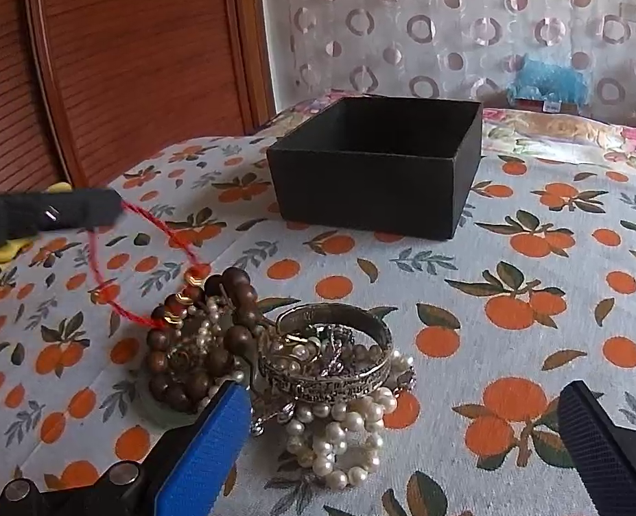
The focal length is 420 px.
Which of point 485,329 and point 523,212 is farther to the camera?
point 523,212

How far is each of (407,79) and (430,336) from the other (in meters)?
2.104

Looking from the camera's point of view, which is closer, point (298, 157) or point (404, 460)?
point (404, 460)

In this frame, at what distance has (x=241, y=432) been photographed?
0.108m

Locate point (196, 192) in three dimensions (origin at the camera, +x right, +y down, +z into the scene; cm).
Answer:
(-11.7, -6.1, 38.9)

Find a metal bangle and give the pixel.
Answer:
(328,344)

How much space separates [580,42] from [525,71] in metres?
0.323

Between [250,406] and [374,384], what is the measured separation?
6.6cm

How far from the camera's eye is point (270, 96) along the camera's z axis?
93.44 inches

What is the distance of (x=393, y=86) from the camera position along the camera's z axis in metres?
2.088

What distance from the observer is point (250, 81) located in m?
1.397

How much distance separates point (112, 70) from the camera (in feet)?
2.953

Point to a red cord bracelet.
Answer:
(146, 251)

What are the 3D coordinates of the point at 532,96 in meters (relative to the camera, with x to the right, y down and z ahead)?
(0.937, -0.753, 1.635)

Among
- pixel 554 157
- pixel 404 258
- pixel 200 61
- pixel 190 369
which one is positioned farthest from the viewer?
pixel 200 61

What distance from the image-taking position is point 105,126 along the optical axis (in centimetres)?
92.5

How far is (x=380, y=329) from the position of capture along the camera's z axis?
195 mm

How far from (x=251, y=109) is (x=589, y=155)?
1.123m

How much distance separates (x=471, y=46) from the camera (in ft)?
5.846
